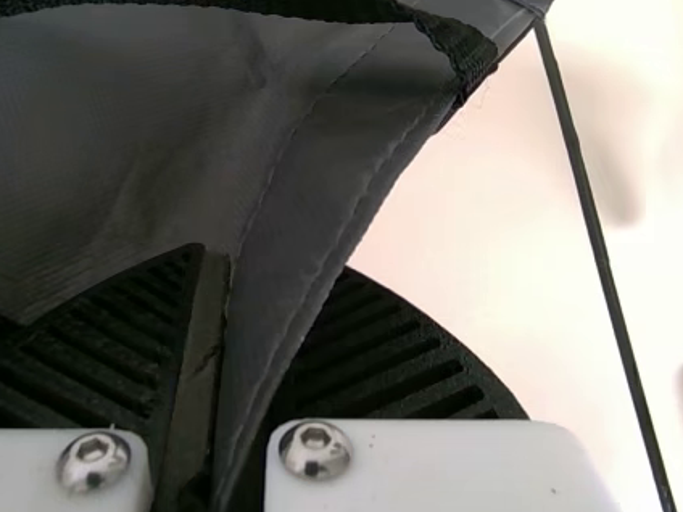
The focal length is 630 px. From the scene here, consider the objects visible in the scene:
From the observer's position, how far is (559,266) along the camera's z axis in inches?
19.72

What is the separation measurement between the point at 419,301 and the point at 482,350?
61mm

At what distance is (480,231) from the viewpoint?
460mm

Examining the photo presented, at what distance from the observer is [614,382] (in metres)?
0.511

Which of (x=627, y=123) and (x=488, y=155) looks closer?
(x=488, y=155)

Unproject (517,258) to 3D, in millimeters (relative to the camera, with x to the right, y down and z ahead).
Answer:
(128, 1, 476)

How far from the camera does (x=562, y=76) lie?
55.0 cm

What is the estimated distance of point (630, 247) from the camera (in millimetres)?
557

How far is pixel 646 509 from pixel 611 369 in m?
0.104

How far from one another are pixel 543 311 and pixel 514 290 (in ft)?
0.105

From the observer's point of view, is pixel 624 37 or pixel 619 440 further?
pixel 624 37

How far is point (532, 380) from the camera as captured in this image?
0.462 metres

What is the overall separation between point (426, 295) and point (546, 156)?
18.1 centimetres

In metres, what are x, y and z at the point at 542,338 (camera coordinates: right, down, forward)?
(0.144, 0.059, 0.475)

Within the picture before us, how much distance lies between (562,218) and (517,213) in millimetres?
52

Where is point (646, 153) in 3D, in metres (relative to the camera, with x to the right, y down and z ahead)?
(0.280, -0.095, 0.598)

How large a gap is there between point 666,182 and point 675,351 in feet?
0.514

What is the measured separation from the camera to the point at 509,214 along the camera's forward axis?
480 mm

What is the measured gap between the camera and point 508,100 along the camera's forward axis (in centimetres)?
50.3

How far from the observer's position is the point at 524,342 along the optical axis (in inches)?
18.29
